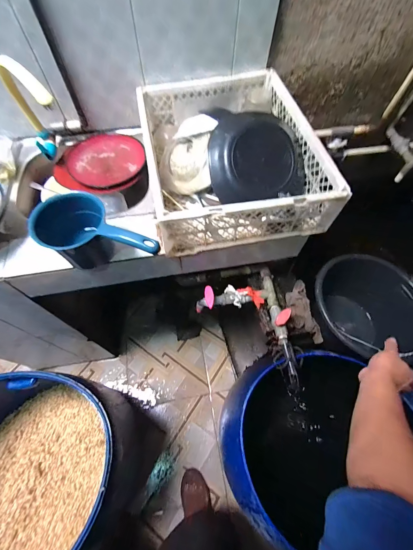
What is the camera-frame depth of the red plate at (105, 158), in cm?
77.6
